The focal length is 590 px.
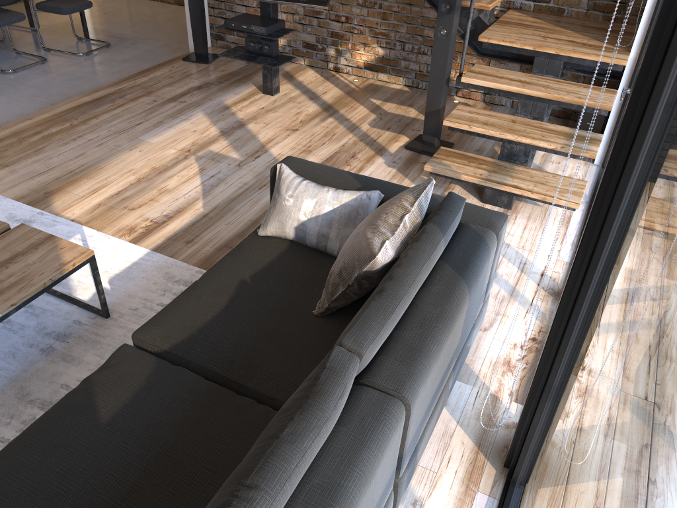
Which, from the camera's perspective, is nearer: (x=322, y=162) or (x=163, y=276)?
(x=163, y=276)

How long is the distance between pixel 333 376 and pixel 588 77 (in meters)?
3.85

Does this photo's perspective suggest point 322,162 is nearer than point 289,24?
Yes

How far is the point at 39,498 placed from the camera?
4.73 feet

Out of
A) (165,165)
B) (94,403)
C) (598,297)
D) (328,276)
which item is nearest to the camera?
(598,297)

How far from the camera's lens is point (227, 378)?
184 centimetres

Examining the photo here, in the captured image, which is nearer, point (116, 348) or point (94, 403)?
point (94, 403)

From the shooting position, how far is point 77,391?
1.74m

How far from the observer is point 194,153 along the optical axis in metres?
3.84

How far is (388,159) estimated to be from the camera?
3885 millimetres

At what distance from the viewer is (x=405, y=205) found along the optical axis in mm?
2006

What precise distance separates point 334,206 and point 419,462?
0.98m

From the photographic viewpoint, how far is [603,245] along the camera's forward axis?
1361 mm

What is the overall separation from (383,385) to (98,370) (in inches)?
36.6

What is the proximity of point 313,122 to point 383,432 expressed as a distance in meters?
3.27

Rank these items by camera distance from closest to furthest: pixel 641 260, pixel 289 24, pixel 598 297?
1. pixel 641 260
2. pixel 598 297
3. pixel 289 24

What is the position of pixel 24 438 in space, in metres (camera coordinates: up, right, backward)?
(-0.48, -0.86, -1.61)

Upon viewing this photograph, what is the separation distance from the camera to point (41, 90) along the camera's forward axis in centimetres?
515

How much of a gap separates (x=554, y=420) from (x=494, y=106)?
3.96 metres

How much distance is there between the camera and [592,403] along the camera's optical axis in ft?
2.26

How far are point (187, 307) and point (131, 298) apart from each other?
70 cm

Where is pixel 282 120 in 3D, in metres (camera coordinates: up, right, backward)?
(1.05, -0.41, -4.32)

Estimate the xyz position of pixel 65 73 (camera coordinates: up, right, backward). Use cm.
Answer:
(179, -258, -553)
